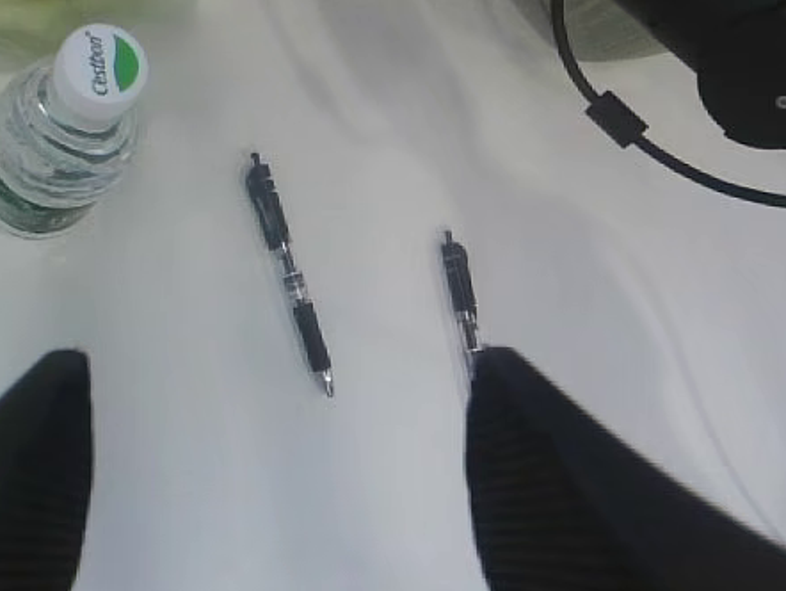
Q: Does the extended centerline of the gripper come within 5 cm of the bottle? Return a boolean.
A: False
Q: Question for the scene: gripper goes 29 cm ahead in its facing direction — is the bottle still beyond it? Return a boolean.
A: False
